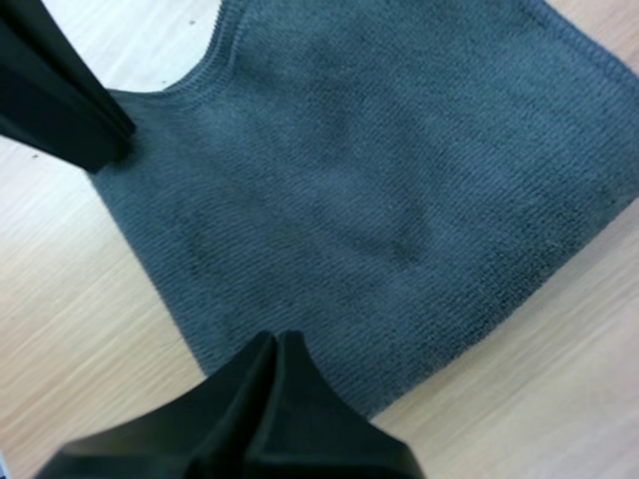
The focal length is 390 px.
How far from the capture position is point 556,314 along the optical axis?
0.16m

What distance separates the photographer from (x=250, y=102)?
175mm

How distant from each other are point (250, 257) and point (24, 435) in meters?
0.16

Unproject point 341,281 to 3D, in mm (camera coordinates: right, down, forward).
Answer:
(7, 15, 148)

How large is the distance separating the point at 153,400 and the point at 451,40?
8.23 inches

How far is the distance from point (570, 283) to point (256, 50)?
0.554ft

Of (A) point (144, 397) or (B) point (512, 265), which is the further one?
(A) point (144, 397)

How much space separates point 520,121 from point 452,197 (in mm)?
40

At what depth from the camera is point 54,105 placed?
0.385 feet

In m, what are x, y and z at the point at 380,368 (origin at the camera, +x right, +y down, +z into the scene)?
(0.020, 0.044, 0.136)

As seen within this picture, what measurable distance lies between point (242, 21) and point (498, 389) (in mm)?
193

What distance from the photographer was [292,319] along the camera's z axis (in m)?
0.14

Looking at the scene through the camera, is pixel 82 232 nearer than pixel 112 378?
No

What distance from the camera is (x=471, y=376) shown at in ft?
0.52

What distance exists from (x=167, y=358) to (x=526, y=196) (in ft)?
0.56

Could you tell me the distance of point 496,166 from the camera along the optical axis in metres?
0.15

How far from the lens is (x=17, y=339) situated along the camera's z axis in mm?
202

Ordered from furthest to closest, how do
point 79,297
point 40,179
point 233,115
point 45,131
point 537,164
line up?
point 40,179
point 79,297
point 233,115
point 537,164
point 45,131

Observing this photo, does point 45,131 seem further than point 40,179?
No

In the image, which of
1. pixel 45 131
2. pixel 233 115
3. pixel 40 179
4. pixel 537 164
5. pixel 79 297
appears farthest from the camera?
pixel 40 179

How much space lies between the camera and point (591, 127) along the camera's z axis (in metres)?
0.14

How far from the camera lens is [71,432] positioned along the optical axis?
18.5cm

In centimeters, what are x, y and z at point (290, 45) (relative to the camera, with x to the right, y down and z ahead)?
(-1.5, -8.8, 17.1)
